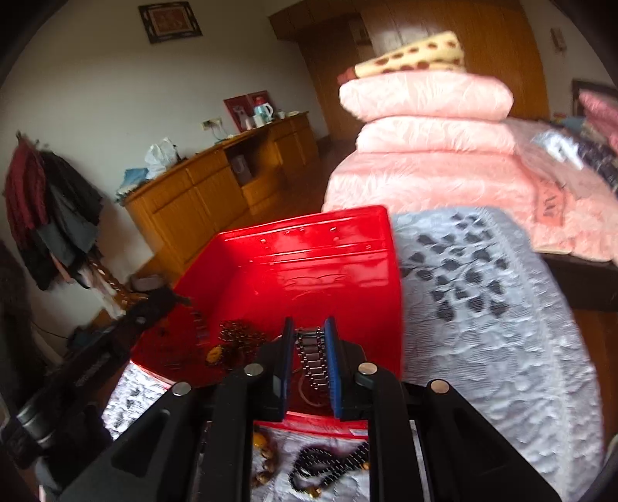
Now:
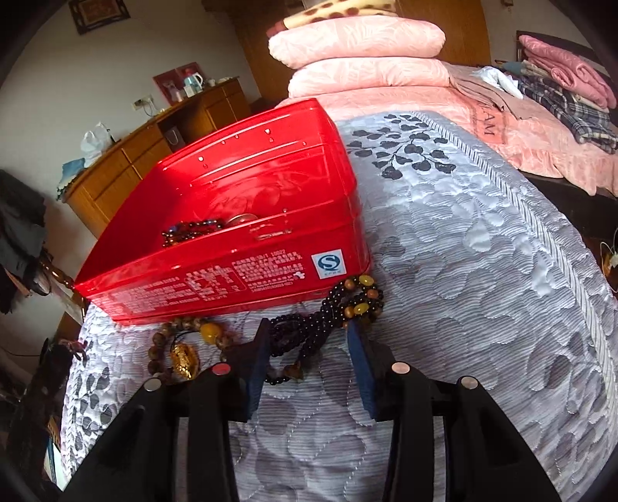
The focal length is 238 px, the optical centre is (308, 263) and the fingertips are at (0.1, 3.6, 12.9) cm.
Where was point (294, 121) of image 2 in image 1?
[359, 225]
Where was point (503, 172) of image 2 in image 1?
[550, 315]
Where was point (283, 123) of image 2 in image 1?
[347, 225]
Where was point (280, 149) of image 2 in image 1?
[341, 249]
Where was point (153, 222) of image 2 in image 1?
[211, 295]
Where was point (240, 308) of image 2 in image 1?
[283, 426]
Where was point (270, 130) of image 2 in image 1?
[334, 229]
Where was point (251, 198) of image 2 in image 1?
[307, 292]
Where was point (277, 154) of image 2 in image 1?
[338, 253]
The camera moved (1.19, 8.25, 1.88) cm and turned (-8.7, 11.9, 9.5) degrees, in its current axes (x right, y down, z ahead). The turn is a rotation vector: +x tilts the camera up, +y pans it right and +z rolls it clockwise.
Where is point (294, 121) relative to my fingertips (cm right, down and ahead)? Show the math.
Same point in image 1: (359, 225)
Lens distortion: too large to triangulate
Depth: about 25.7 cm
Right of the camera: about -1.8 cm
Down from the camera: about -17.6 cm
From the fingertips = (right, down, depth) - fingertips = (-1.8, -17.6, 25.7) - (0.1, 3.6, 12.9) = (-1.9, -21.2, 12.8) cm
Would closing now pinch that exact spot? no
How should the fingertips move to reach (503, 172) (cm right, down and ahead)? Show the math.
Same point in image 1: (550, 315)
Lens distortion: too large to triangulate
Depth: about 16.8 cm
Right of the camera: about 19.8 cm
Down from the camera: about -9.3 cm
From the fingertips = (right, down, depth) - fingertips = (19.8, -9.3, 16.8) - (0.1, 3.6, 12.9) = (19.7, -12.9, 3.9) cm
Would closing now pinch that exact spot? no
